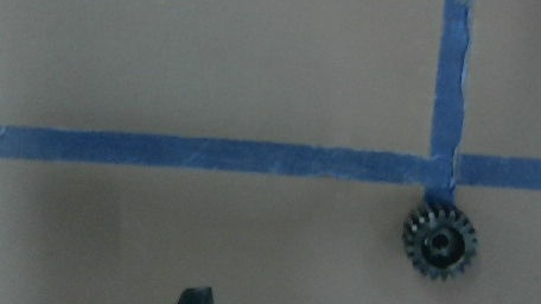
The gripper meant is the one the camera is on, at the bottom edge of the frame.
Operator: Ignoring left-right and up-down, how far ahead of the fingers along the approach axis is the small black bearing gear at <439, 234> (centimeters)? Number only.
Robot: 1.5
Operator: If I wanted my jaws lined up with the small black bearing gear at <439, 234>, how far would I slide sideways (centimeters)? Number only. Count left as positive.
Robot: -2.0
